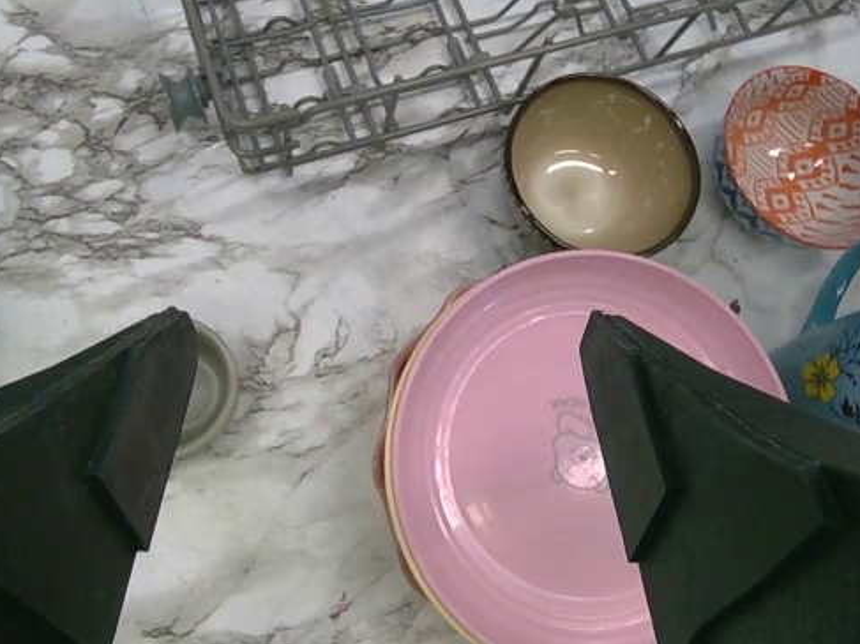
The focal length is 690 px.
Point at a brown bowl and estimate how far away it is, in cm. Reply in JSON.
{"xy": [603, 163], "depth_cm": 43.0}
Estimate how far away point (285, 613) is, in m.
0.348
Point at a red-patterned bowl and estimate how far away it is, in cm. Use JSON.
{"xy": [814, 159], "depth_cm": 45.3}
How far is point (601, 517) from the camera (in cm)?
34.1
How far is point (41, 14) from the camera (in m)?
0.421
